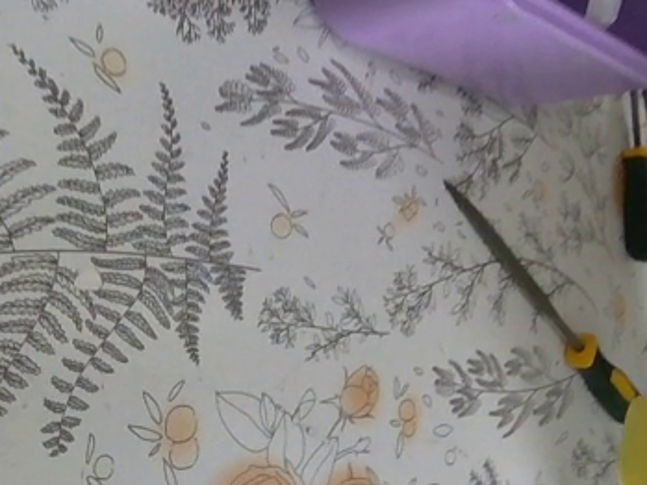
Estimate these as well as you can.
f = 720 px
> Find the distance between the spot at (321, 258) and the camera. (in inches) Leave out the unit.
9.4
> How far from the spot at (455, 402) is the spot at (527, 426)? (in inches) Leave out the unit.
2.1
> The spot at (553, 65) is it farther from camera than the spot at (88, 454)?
Yes
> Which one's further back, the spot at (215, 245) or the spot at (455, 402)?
spot at (455, 402)
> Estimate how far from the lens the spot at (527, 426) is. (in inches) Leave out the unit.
12.8
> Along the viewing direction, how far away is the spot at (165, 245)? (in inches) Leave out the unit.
7.7
